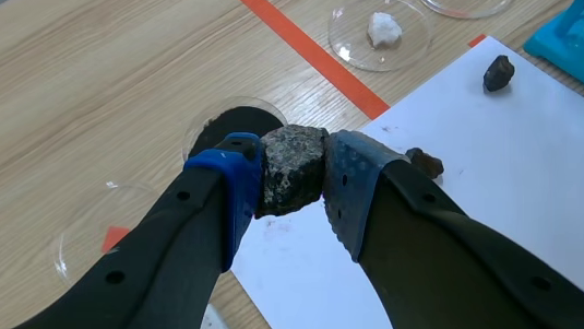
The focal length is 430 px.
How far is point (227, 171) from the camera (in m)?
0.11
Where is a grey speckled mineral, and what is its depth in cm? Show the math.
Position in the image: (289, 160)
Opposite edges: (289, 212), (295, 125)
Apparent size = √((295 - 289)² + (212 - 125)²) = 87 px
Physical size ≈ 2.9 cm
Depth = focal length × physical size / apparent size = 430 × 2.9 / 87 = 14.3 cm
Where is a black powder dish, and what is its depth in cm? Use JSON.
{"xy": [230, 117], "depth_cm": 35.7}
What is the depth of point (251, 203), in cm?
13.3
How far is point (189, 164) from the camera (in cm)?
11.7
